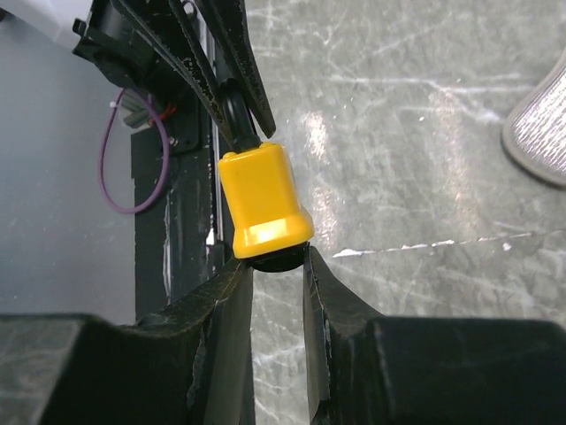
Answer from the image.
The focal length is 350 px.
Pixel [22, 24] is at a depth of sixty-four centimetres.
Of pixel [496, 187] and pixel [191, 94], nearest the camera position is pixel [496, 187].
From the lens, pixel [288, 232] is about eleven centimetres away.
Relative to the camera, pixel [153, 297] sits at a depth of forty-two centimetres.
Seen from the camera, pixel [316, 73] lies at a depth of forty centimetres.
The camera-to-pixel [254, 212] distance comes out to eleven centimetres.
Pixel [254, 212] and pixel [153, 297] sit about thirty-six centimetres from each other.
